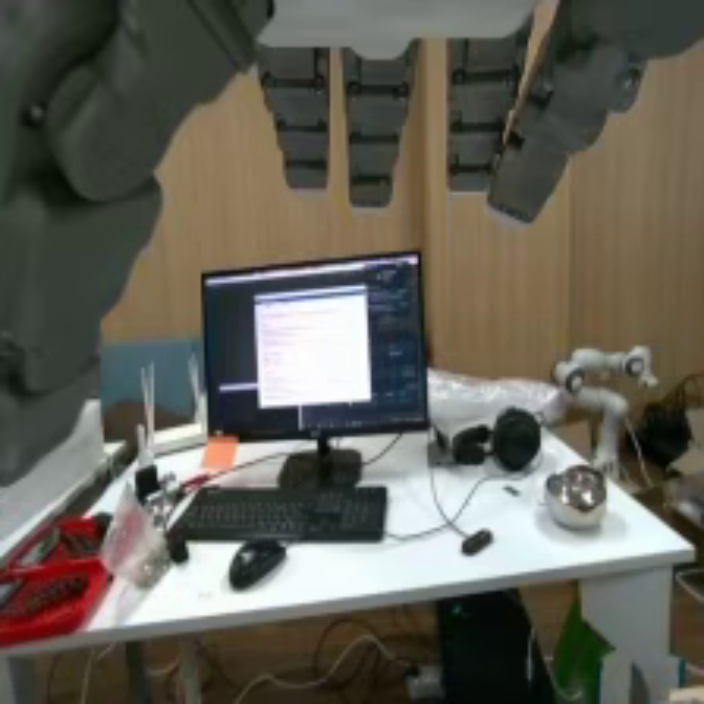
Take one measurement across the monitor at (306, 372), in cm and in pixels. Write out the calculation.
Physical span ≈ 53.9 cm
Endpoints: (208, 379), (425, 365)
Span in pixels = √((425 - 208)² + (379 - 365)²) = 217 px
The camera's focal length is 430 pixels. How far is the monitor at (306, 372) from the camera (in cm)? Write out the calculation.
Distance from the camera = focal length × physical span / span in pixels = 430 × 53.9 / 217 = 106.8 cm
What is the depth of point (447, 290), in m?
2.62
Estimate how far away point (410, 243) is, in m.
2.79
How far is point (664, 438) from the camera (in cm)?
284.3
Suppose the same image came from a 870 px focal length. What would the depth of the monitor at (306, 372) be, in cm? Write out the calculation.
Distance from the camera = focal length × physical span / span in pixels = 870 × 53.9 / 217 = 216.1 cm
